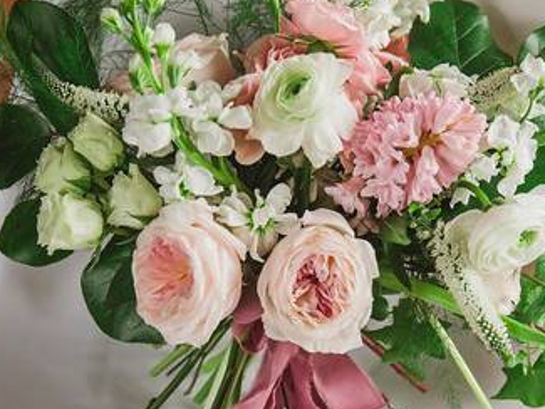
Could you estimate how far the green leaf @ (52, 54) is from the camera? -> 1.29 metres
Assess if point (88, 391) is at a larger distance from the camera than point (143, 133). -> yep
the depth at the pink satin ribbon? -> 1.31 metres
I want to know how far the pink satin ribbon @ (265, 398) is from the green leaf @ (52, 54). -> 0.28 metres
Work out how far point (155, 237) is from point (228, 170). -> 0.07 metres
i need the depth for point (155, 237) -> 1.18 metres
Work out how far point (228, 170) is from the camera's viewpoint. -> 1.21 metres
